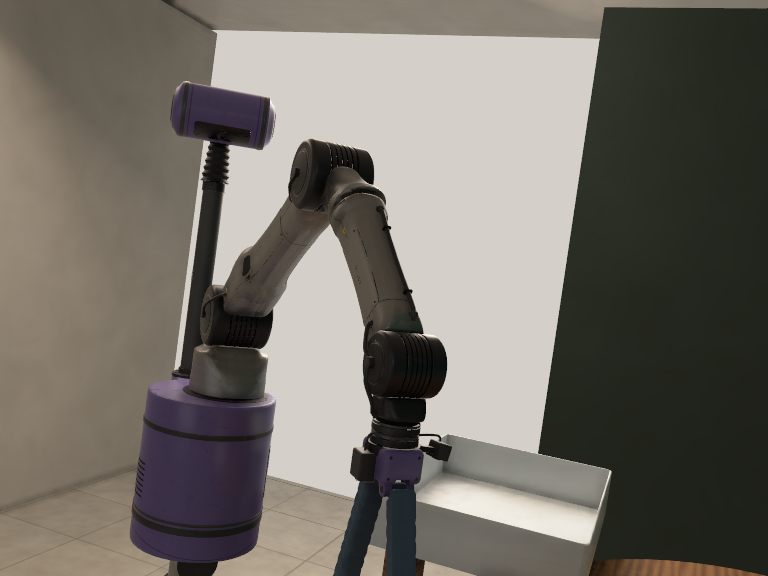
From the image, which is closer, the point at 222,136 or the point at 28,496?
the point at 222,136

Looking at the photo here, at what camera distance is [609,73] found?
288.1 centimetres

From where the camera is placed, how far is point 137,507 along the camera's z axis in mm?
1615

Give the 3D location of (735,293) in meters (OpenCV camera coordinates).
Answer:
(1.297, 0.020, 2.713)

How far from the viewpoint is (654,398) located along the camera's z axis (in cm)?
280.9

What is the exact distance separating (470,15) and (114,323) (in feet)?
7.953

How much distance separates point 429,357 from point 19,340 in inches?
117.98

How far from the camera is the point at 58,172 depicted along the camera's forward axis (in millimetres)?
3437

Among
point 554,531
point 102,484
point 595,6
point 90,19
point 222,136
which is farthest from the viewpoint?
point 102,484

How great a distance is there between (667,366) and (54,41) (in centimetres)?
296.6

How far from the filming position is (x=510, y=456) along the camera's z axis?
90.73 inches

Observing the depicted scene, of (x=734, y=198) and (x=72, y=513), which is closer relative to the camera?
(x=734, y=198)

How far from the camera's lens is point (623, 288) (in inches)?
112.34

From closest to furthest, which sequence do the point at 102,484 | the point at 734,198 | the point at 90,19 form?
the point at 734,198 → the point at 90,19 → the point at 102,484

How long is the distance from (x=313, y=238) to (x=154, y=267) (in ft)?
10.056

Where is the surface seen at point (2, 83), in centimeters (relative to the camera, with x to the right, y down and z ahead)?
(-160.4, -86.0, 309.2)

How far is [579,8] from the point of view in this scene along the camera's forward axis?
10.704 ft

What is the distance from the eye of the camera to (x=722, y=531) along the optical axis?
2.719 m

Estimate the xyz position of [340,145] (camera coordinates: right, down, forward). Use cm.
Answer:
(-7.3, -23.8, 122.9)

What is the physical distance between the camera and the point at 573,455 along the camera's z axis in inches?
114.68

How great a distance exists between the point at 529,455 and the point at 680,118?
4.706ft

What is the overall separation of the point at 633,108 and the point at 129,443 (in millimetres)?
3189

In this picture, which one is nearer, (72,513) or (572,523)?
(572,523)
